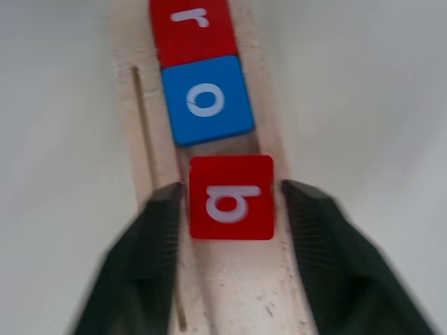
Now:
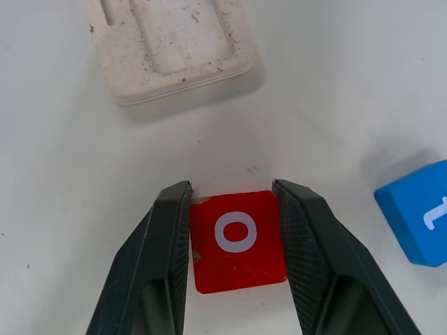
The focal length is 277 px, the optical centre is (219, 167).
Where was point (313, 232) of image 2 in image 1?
on the gripper
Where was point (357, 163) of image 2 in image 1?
out of view
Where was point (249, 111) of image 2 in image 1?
out of view
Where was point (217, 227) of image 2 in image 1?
moved
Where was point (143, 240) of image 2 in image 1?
on the gripper
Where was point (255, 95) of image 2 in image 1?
out of view
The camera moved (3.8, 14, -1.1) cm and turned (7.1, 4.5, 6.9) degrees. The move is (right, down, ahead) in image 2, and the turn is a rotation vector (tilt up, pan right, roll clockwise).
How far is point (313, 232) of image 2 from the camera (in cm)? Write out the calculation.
Same point in image 1: it moves with the camera, so can't triangulate
Depth ≈ 6.7 cm
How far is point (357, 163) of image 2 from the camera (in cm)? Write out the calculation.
Same point in image 1: out of view, so can't triangulate
Depth ≈ 10.9 cm
